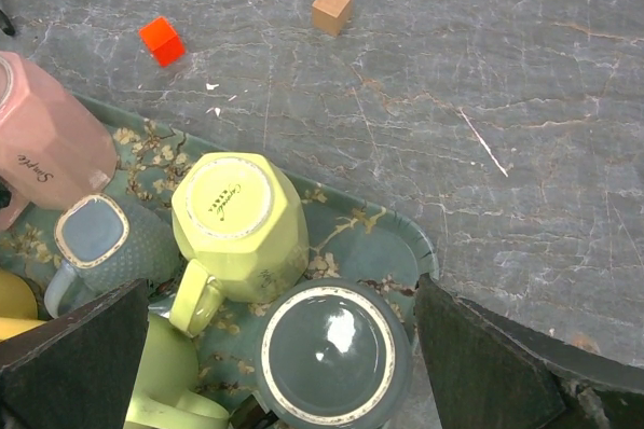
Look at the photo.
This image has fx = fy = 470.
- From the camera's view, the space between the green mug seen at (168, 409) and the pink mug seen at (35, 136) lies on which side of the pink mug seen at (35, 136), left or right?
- Right.
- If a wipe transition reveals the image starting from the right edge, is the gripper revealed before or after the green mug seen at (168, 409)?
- Before.
